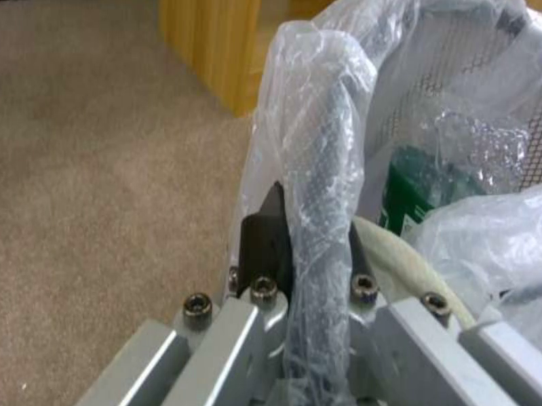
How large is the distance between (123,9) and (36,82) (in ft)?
1.301

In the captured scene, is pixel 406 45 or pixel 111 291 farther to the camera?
pixel 111 291

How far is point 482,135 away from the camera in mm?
181

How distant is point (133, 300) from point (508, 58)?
1.598ft

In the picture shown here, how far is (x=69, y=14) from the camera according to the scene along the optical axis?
94.3 centimetres

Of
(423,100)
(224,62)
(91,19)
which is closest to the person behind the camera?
(423,100)

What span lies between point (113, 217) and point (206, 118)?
1.025ft

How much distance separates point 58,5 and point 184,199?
2.338ft

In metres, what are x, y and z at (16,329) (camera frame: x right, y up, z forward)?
(-0.341, -0.127, 0.427)

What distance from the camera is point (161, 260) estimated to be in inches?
21.34

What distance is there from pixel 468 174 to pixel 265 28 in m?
0.868

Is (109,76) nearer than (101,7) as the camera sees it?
Yes

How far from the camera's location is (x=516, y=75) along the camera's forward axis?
6.39 inches

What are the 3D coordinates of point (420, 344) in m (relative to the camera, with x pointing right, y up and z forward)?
(0.034, -0.024, 0.075)

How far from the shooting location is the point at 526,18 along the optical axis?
5.83 inches

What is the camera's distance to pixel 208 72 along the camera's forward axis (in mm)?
860

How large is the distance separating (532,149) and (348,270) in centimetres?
15.3

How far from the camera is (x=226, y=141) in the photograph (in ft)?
2.513

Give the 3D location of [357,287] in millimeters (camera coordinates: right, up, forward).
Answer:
(25, -18, 95)

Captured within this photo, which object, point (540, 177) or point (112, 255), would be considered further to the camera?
point (112, 255)

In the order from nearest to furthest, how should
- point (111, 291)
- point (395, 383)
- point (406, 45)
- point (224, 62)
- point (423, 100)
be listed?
1. point (395, 383)
2. point (406, 45)
3. point (423, 100)
4. point (111, 291)
5. point (224, 62)

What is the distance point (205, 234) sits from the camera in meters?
0.595

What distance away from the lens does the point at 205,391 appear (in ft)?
0.220
